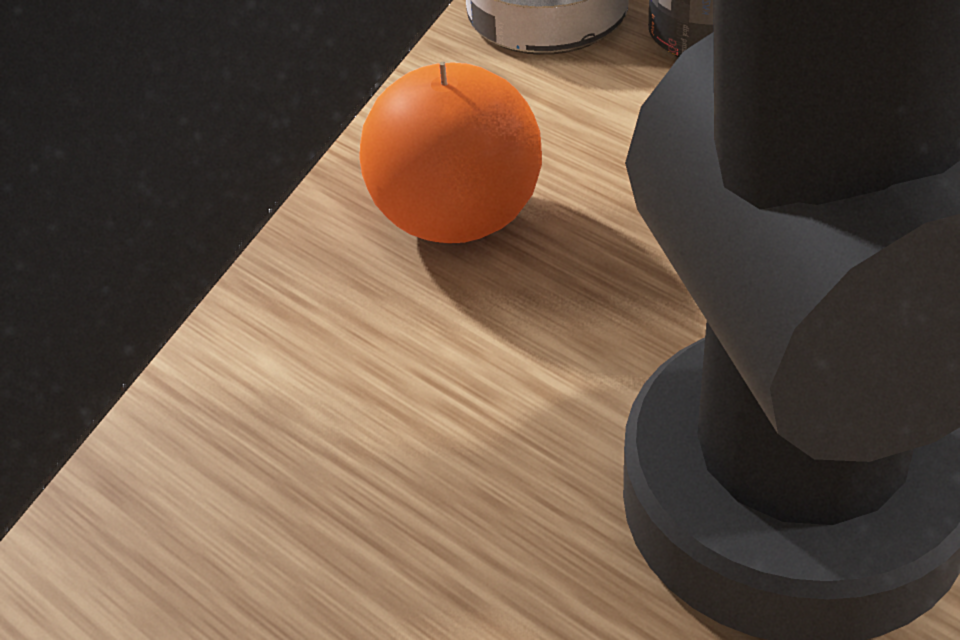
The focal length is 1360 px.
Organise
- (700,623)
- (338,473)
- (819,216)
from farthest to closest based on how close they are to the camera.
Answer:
(338,473) > (700,623) > (819,216)

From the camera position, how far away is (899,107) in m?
0.321

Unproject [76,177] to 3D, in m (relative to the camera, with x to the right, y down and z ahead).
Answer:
(-0.054, -0.019, 0.182)

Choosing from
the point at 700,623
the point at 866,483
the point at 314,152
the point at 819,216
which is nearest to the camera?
the point at 314,152

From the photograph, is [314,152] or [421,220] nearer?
[314,152]

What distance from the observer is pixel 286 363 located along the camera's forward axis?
0.553 m

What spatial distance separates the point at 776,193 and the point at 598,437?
0.184 m

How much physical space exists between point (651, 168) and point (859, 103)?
93 millimetres

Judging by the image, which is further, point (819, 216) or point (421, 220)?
point (421, 220)

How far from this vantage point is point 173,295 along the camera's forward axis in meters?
0.203

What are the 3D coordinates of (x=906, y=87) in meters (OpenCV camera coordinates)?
(0.099, -0.054, 0.317)

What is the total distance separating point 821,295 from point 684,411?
146mm

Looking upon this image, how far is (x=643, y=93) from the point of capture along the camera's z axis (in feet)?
2.190

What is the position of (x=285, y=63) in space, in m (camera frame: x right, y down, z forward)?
(-0.027, -0.036, 0.191)

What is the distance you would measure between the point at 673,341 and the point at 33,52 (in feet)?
1.304

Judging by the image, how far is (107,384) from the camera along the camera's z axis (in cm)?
20.4

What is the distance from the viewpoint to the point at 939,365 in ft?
1.213

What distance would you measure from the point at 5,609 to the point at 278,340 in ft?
0.495

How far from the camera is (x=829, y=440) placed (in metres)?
0.378

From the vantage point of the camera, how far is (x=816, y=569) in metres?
0.427

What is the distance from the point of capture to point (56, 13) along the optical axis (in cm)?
17.7

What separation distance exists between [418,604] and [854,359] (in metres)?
0.185
